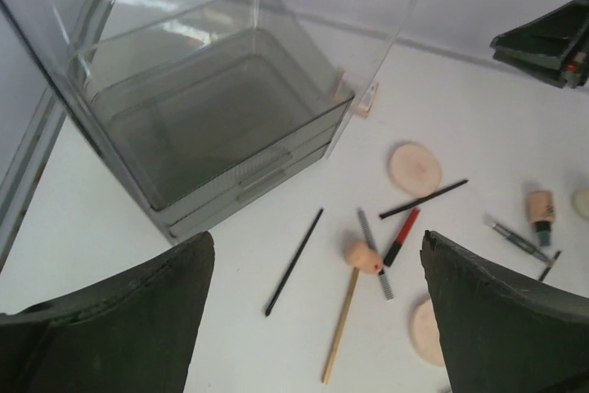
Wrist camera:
How far do I need to slide sideways to line up with the red-and-black pencil located at column 399, row 241?

right by 11.6 cm

fingertips to the red-and-black pencil located at column 399, row 241, forward component along the gripper's axis only?

19.4 cm

